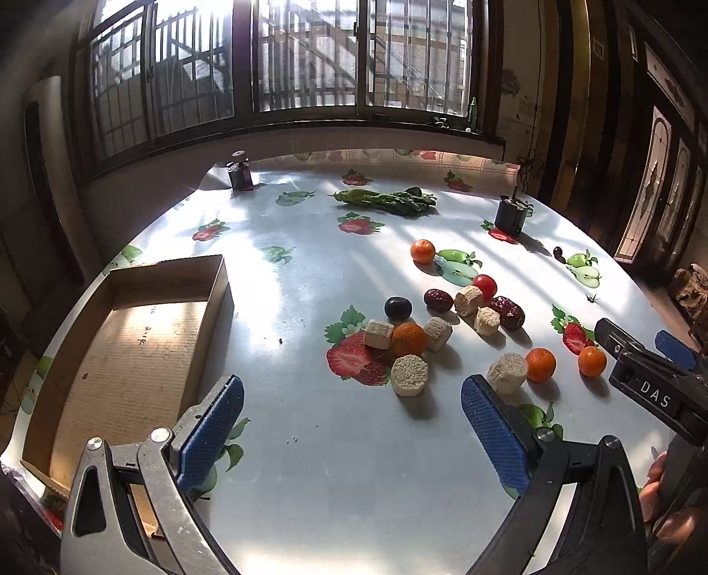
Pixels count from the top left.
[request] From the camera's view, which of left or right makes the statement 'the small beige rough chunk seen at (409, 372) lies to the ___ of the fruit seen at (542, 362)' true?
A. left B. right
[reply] A.
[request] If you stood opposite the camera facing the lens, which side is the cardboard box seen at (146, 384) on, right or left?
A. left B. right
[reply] B.
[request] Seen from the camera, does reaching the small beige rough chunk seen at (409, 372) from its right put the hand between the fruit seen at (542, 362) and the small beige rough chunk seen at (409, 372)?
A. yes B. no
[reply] A.
